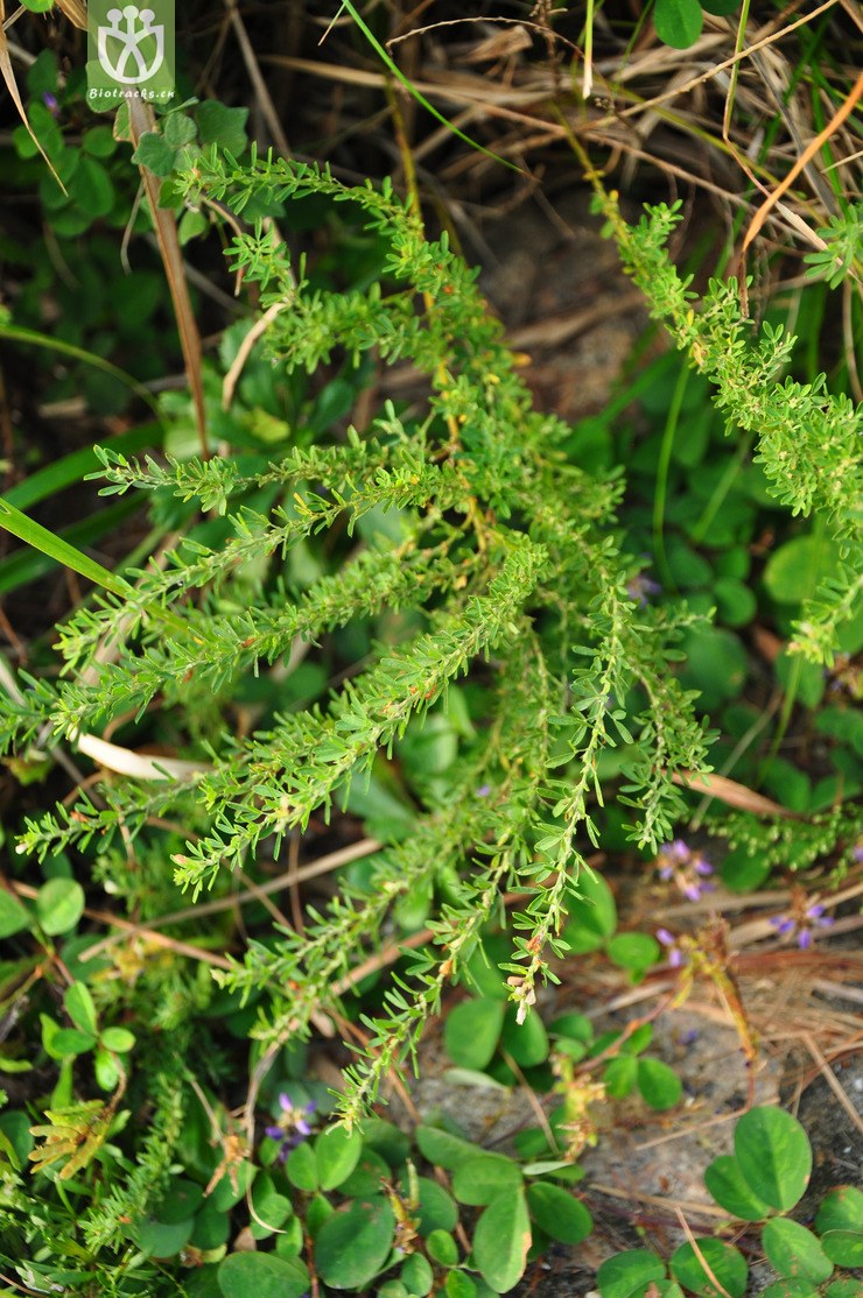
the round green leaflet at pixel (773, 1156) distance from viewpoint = 27.0 cm
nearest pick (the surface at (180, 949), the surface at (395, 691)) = The surface at (395, 691)
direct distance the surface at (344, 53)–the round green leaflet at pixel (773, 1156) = 24.1 cm
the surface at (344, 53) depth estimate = 32.2 cm
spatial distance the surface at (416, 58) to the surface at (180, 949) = 19.2 cm
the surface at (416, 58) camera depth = 31.6 cm
